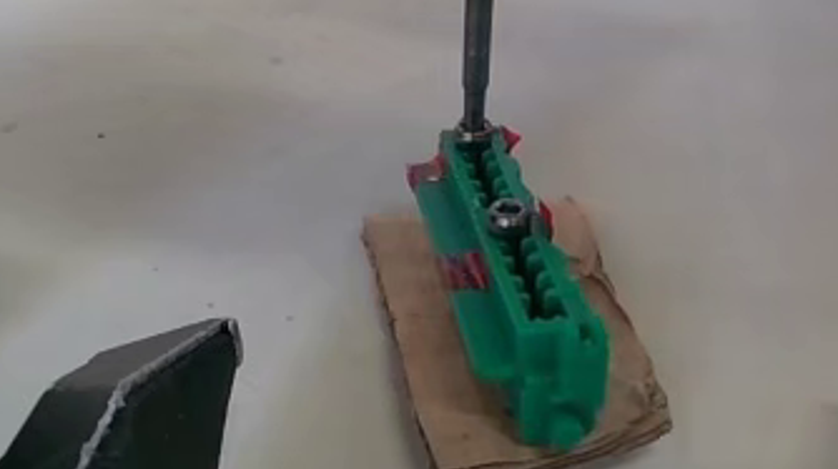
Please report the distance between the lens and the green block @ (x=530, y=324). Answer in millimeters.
It's about 103 mm away.
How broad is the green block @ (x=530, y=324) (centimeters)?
1.3 cm wide.
